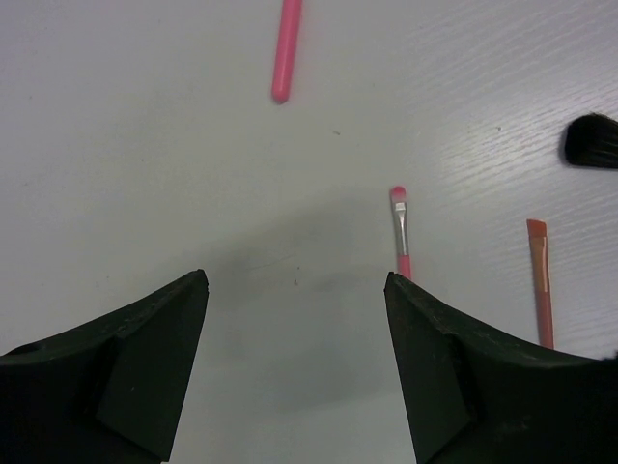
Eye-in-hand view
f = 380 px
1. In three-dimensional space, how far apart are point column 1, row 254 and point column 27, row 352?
about 29.7 cm
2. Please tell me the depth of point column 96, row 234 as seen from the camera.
about 27.2 cm
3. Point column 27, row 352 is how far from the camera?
about 7.2 cm
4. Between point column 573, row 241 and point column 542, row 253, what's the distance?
about 1.6 cm
